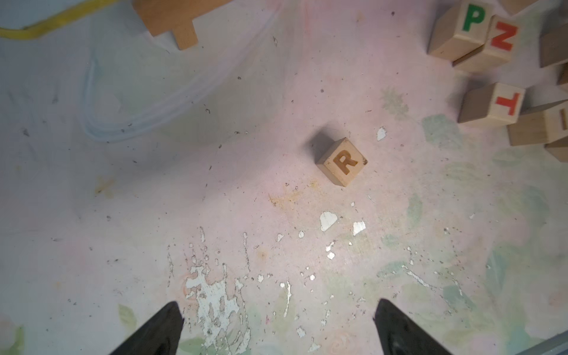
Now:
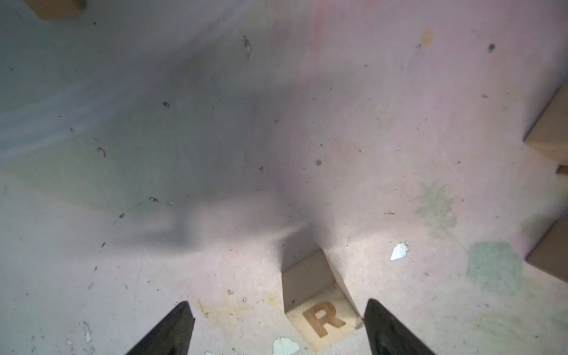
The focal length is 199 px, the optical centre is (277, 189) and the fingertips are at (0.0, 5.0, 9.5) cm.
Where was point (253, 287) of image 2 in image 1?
[300, 177]
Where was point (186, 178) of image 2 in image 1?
[253, 115]
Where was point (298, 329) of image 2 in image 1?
[332, 171]
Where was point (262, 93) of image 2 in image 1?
[286, 61]
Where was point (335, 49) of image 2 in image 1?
[317, 31]
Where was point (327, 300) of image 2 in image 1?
[344, 149]
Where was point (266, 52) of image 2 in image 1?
[284, 41]
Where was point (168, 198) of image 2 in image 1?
[244, 130]
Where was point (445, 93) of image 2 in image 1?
[377, 39]
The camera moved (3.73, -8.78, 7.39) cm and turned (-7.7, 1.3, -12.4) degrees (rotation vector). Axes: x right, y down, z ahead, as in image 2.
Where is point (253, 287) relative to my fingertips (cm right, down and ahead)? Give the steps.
In image 1: (300, 177)
Lens distortion: small
With the camera's turn undone = (300, 177) rotated by (7.7, -1.3, 12.4) degrees = (301, 155)
Parallax in y = 155 − 287 = -132 px
Pixels from centre = 155 − 189 = -34 px
Depth = (focal length × move down − pixels from centre × move ahead) / parallax = (199 × (-8.78) − (-34) × 7.39) / (-132) = (-1747.22 − (-251.26)) / (-132) = -1495.96 / (-132) = 11.3 cm
Right of the camera ≈ -1.4 cm
Down from the camera ≈ 5.2 cm
From the fingertips = (right, down, depth) − fingertips = (-1.4, 5.2, 11.3) − (0.0, 5.0, 9.5) = (-1.4, 0.2, 1.8) cm
Would the fingertips close on that exact spot? no
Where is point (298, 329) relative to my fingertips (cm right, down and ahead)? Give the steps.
In image 1: (332, 171)
Lens distortion: small
With the camera's turn undone = (332, 171) rotated by (7.7, -1.3, 12.4) degrees = (334, 156)
Parallax in y = 156 − 329 = -173 px
Pixels from centre = 156 − 189 = -33 px
Depth = (focal length × move down − pixels from centre × move ahead) / parallax = (199 × (-8.78) − (-33) × 7.39) / (-173) = (-1747.22 − (-243.87)) / (-173) = -1503.35 / (-173) = 8.7 cm
Right of the camera ≈ 0.9 cm
Down from the camera ≈ 5.7 cm
From the fingertips = (right, down, depth) − fingertips = (0.9, 5.7, 8.7) − (0.0, 5.0, 9.5) = (0.9, 0.7, -0.8) cm
Would the fingertips close on that exact spot? yes
